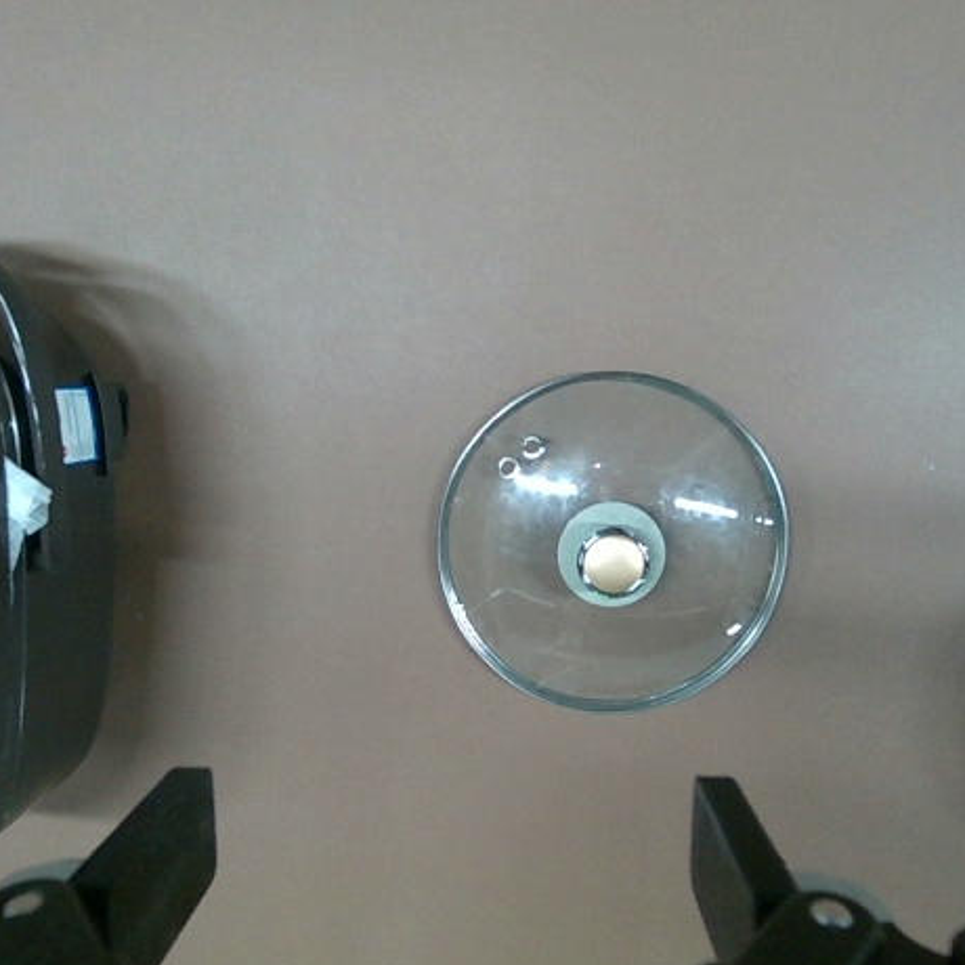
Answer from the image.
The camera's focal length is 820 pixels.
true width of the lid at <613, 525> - 24.3 centimeters
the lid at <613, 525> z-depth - 52.7 centimeters
